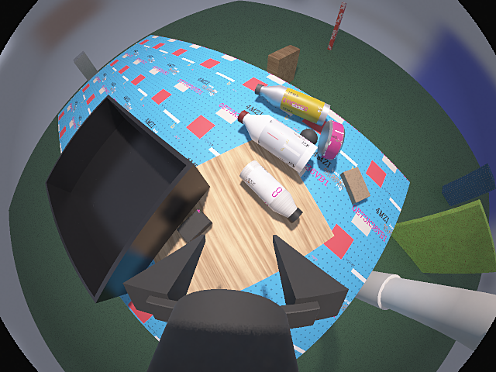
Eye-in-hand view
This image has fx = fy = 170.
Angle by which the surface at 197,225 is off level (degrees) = 0
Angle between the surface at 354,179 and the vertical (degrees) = 90
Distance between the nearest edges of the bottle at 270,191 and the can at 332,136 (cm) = 11.0
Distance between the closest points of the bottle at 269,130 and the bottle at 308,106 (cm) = 5.6
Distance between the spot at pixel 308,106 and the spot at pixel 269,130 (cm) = 12.9
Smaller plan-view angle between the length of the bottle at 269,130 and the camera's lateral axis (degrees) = 39
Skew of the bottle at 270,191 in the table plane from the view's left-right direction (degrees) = 47
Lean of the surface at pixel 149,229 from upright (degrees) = 0
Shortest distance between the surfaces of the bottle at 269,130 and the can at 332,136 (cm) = 1.0
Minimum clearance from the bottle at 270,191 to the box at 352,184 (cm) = 12.8
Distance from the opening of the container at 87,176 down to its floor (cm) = 10.5
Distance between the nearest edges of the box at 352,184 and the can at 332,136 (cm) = 3.7
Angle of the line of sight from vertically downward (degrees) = 18
